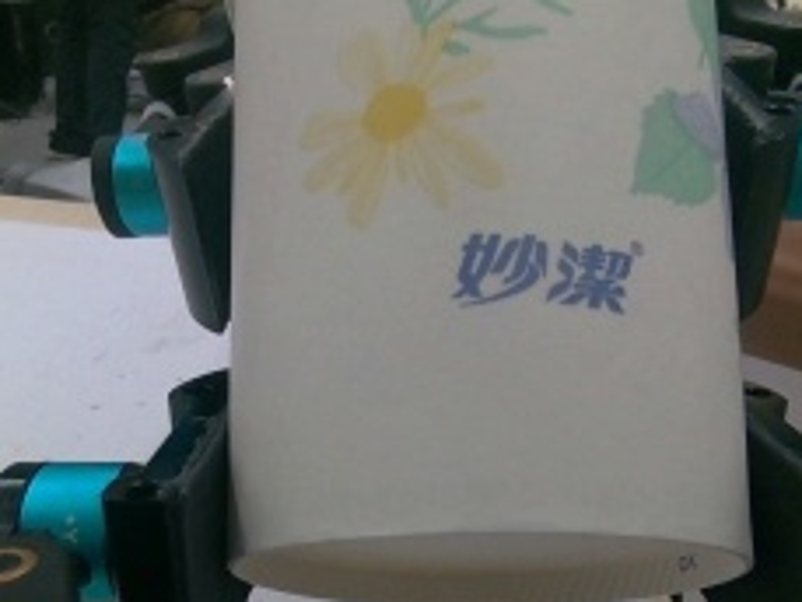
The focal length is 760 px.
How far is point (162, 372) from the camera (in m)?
0.365
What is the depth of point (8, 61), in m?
2.860
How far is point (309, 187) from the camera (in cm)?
7.1
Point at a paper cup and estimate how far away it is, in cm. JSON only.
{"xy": [488, 414], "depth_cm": 6.6}
